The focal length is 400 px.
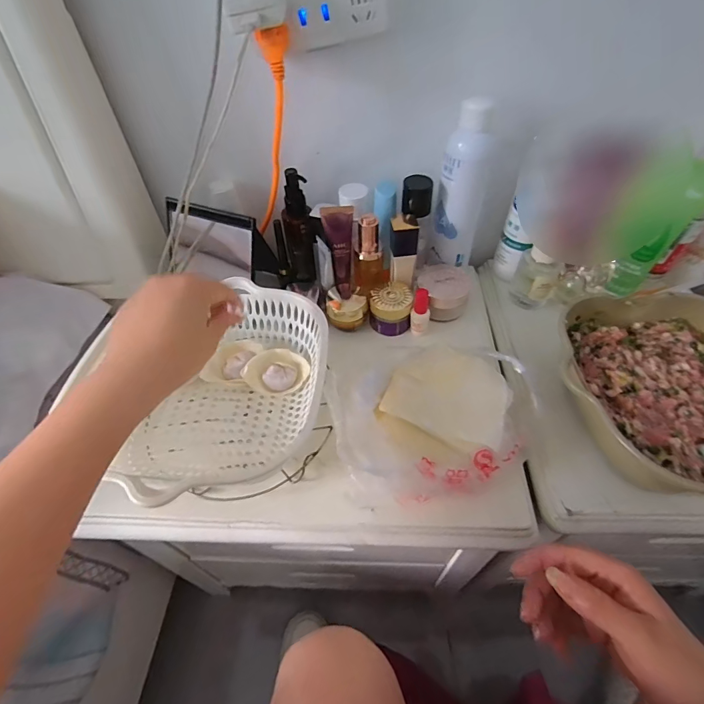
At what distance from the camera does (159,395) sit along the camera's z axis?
0.265m

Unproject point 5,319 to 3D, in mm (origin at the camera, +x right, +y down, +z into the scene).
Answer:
(-377, -39, 454)

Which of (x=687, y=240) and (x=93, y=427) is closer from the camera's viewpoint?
(x=93, y=427)

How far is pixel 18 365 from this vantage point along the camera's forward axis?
0.458 m

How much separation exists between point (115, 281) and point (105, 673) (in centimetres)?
46.5

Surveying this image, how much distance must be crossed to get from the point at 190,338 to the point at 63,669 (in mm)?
426

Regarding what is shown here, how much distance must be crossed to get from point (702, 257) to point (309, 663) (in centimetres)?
65.7

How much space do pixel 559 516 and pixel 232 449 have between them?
1.025 ft

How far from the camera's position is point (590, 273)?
47.8 centimetres

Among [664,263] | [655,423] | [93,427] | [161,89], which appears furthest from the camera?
[664,263]

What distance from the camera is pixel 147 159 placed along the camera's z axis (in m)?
0.492

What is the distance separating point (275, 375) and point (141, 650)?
0.489 m

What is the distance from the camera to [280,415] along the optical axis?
414mm

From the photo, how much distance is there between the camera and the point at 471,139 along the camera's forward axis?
412 millimetres

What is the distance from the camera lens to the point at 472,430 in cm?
35.9

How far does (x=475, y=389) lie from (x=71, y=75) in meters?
0.510

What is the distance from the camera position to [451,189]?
1.488 feet

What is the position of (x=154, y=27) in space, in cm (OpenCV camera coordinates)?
(-20.6, -34.1, 40.3)

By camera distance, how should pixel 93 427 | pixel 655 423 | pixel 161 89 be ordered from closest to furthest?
pixel 93 427 → pixel 655 423 → pixel 161 89

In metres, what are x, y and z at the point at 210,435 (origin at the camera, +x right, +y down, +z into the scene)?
(-0.136, 0.078, 0.400)

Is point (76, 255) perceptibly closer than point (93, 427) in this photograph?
No

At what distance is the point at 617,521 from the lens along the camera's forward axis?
366 mm
